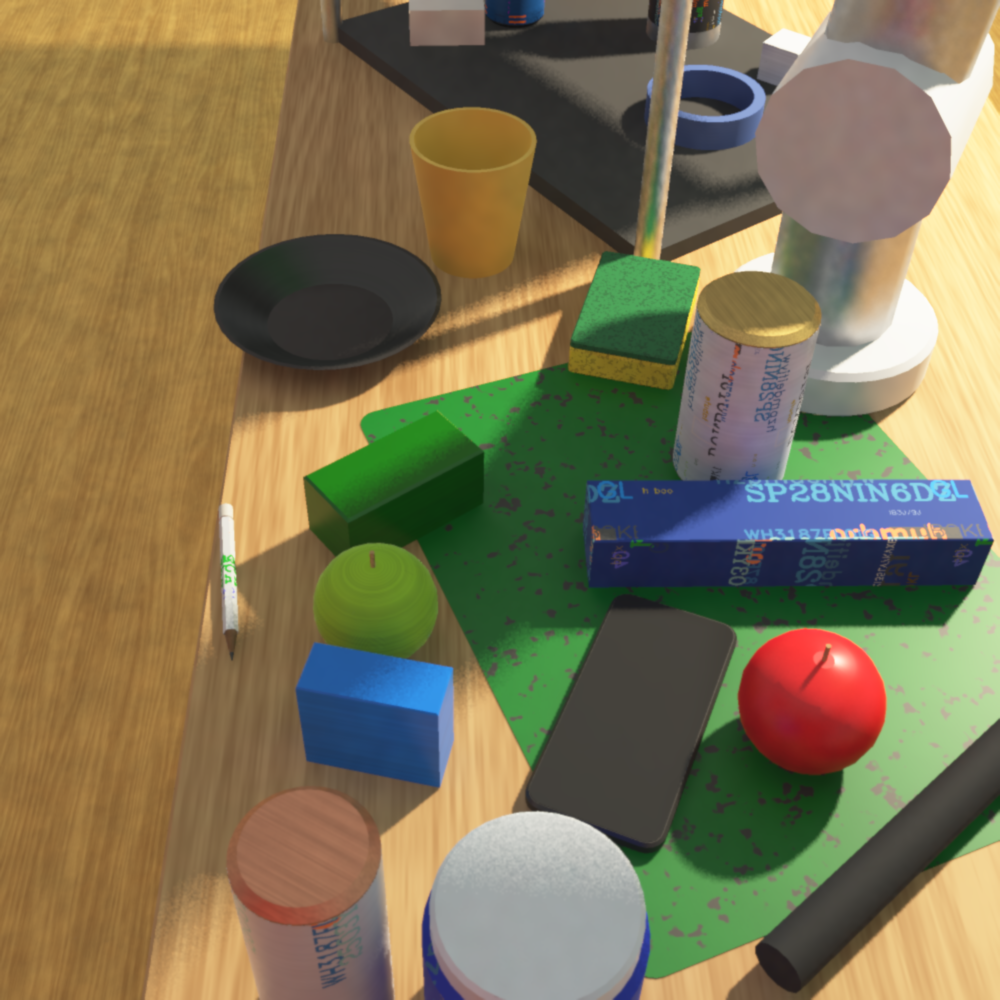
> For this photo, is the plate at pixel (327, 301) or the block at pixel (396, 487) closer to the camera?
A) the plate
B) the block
B
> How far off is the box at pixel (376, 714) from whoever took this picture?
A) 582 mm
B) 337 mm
A
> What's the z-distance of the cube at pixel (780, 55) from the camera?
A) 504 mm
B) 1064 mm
B
